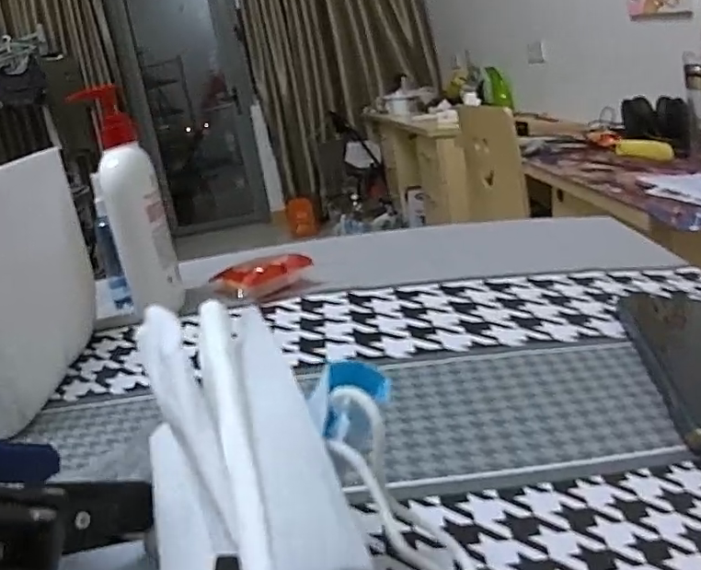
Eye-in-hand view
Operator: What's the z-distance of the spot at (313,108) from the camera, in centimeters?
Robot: 374.2 cm
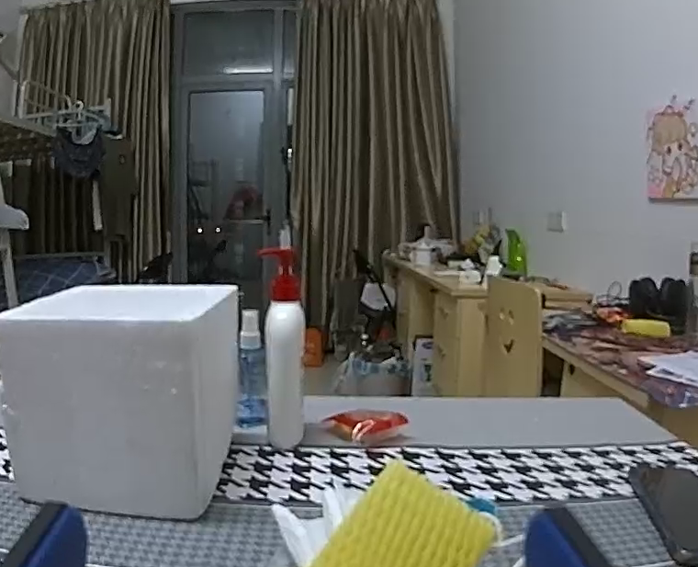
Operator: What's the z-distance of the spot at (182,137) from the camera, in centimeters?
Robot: 407.1 cm
